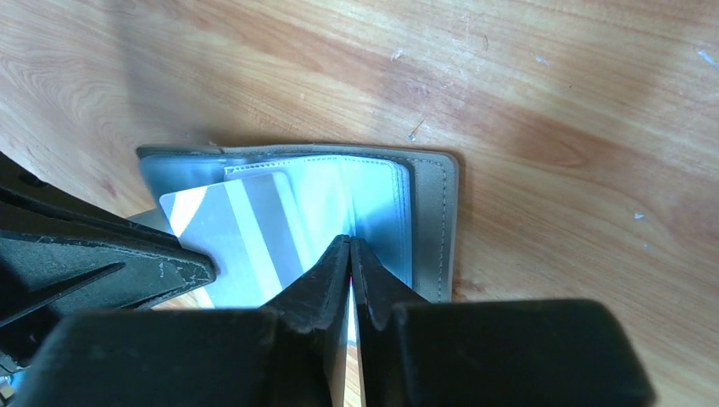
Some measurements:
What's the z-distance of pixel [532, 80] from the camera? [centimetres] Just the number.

9.9

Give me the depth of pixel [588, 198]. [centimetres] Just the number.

10.3

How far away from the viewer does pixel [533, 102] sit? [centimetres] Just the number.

10.1

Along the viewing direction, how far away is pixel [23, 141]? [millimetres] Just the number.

324

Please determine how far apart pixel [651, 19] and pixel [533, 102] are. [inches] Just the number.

1.2

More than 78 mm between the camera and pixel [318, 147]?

Yes.

